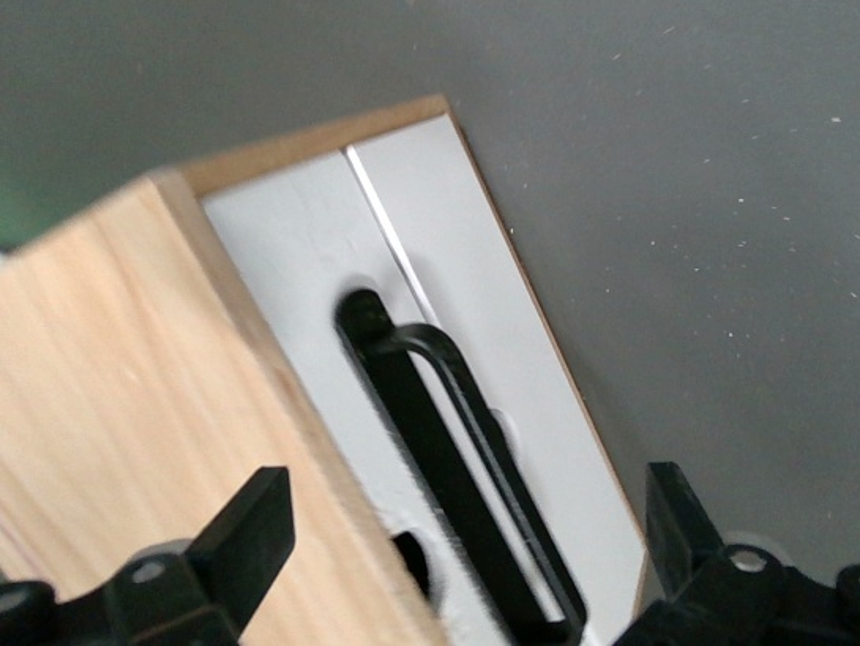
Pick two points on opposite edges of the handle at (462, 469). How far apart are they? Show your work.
Physical span ≈ 3.8 cm
Edge pixels: (428, 488), (506, 445)
Apparent span = √((506 − 428)² + (488 − 445)²) = 89 px
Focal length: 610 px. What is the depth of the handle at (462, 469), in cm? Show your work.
Depth = focal length × physical span / apparent span = 610 × 3.8 / 89 = 26.0 cm
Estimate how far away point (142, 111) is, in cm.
44.6
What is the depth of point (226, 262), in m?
0.20
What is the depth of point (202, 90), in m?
0.42
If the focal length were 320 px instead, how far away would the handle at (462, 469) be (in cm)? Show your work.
Depth = focal length × physical span / apparent span = 320 × 3.8 / 89 = 13.7 cm
